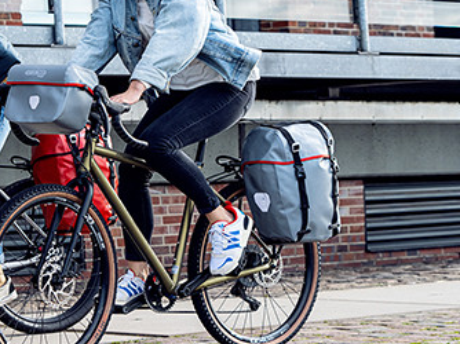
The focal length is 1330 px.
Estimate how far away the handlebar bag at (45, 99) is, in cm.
471.1
